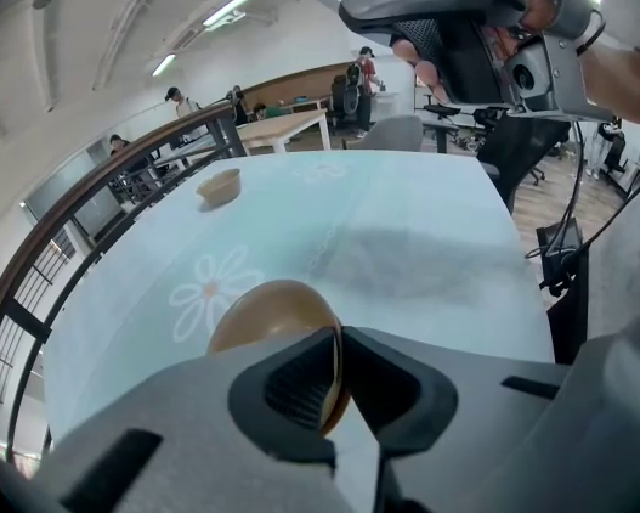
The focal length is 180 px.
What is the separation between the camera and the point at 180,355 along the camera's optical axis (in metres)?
0.183

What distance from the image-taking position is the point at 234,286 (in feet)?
0.777

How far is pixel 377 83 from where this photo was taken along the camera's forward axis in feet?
7.829

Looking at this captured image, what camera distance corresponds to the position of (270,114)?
119.97 inches

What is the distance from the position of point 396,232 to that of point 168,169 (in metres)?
3.190

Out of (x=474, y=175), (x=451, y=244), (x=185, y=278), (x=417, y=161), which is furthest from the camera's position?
(x=417, y=161)

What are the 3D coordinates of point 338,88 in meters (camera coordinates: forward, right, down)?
(2.741, 0.301, -3.281)

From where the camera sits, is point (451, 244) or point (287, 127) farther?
point (287, 127)

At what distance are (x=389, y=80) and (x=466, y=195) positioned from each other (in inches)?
157.85

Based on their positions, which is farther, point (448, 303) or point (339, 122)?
point (339, 122)

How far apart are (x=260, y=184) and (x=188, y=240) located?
21.3cm

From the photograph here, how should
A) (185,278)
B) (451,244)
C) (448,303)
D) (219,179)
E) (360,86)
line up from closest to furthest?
(448,303)
(451,244)
(185,278)
(219,179)
(360,86)

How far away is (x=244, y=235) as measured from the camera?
30.4 centimetres

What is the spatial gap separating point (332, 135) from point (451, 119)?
94.25 inches

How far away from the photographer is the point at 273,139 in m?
0.968

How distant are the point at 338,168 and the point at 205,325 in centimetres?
40.3

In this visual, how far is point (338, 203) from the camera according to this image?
1.021 feet

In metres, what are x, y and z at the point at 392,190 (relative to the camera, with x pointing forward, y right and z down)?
(0.308, 0.133, -0.121)

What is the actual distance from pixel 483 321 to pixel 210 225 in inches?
18.05

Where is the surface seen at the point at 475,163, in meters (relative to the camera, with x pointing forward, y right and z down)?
(0.324, 0.377, -0.220)

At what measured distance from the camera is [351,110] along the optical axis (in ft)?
9.033

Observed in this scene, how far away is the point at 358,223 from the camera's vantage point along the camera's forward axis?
0.883 feet

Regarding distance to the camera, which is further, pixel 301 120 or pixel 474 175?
pixel 301 120
